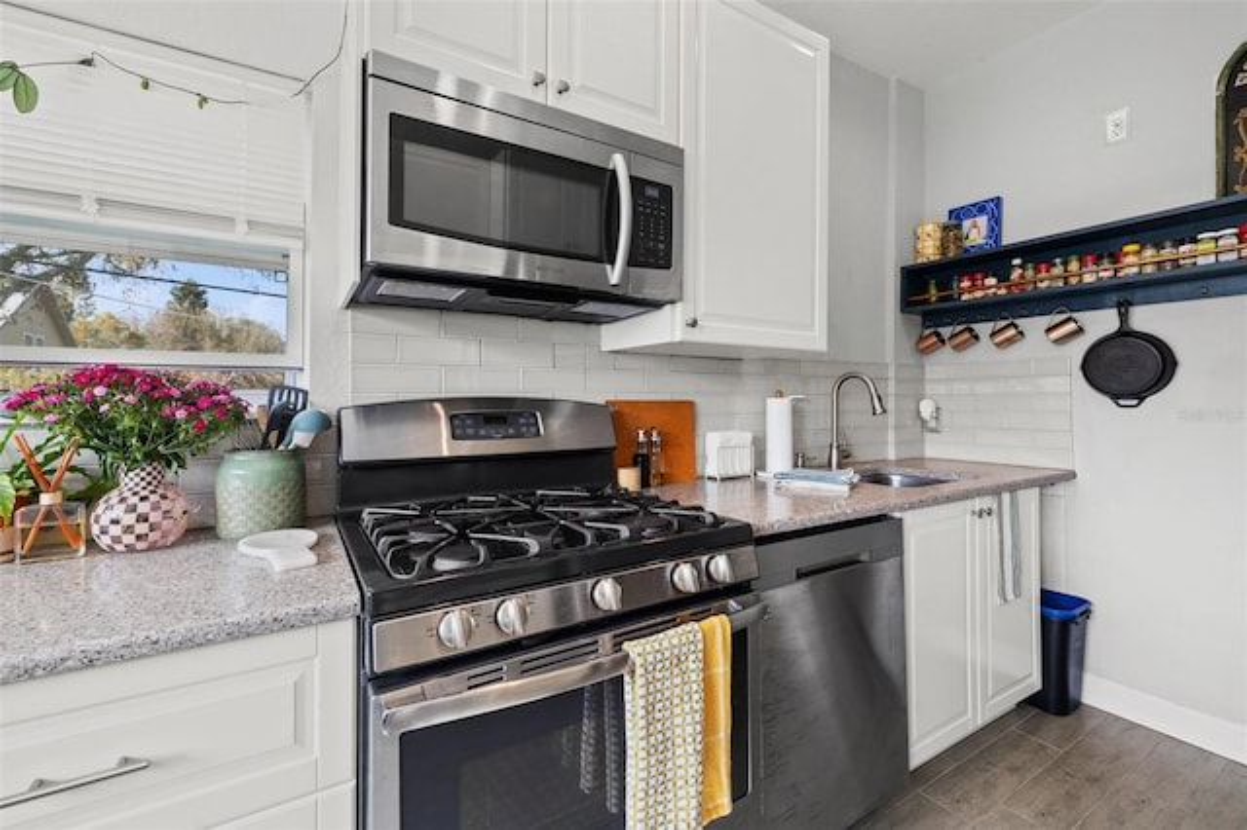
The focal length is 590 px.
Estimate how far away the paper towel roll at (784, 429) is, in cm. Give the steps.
Edges: (785, 394), (776, 472)
Real span ≈ 30.4 cm
Span in the image = sqrt((785 - 776)^2 + (472 - 394)^2) = 79 px
Distance from the camera = focal length * real span / span in the image = 590 * 30.4 / 79 = 227.0 cm
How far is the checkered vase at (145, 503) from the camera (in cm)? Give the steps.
Edges: (89, 516), (190, 516)
Real span ≈ 19.5 cm
Span in the image = 190 - 89 = 101 px
Distance from the camera = focal length * real span / span in the image = 590 * 19.5 / 101 = 113.9 cm
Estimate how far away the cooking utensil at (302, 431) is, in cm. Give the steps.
Edges: (279, 449), (323, 410)
Real span ≈ 13.6 cm
Span in the image = sqrt((323 - 279)^2 + (449 - 410)^2) = 59 px
Distance from the camera = focal length * real span / span in the image = 590 * 13.6 / 59 = 136.0 cm
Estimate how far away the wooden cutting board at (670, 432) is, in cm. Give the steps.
Edges: (615, 440), (696, 440)
Real span ≈ 29.0 cm
Span in the image = 696 - 615 = 81 px
Distance from the camera = focal length * real span / span in the image = 590 * 29.0 / 81 = 211.2 cm
